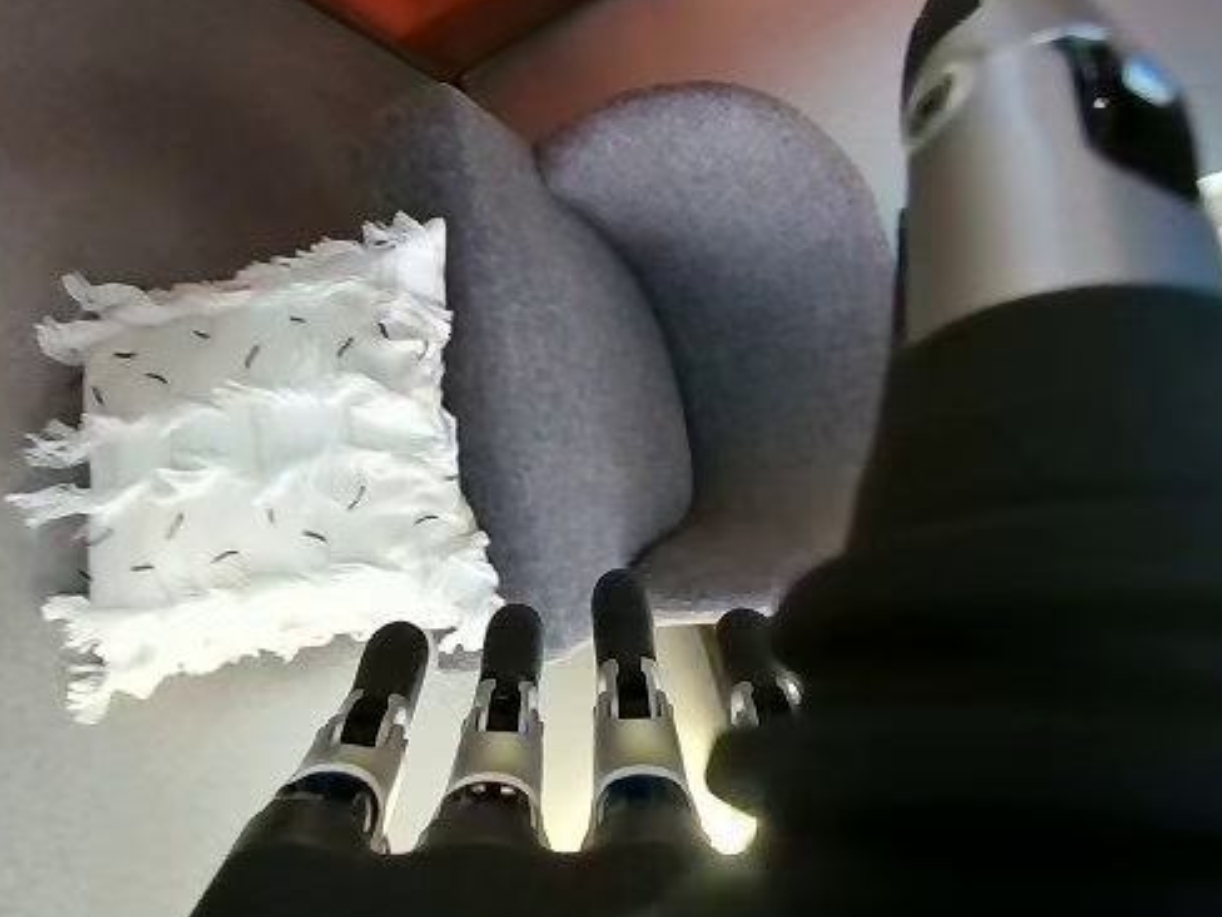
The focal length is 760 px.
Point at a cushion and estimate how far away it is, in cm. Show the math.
Pixel: (256, 454)
Opposite edges: (18, 511), (454, 429)
Size in the image = √((454 − 18)² + (511 − 429)²) = 444 px
Real size ≈ 40.8 cm
Depth = focal length × real size ÷ size in the image = 760 × 40.8 ÷ 444 = 69.8 cm
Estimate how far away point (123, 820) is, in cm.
71.9
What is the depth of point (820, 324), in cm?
118.5
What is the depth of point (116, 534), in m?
0.69
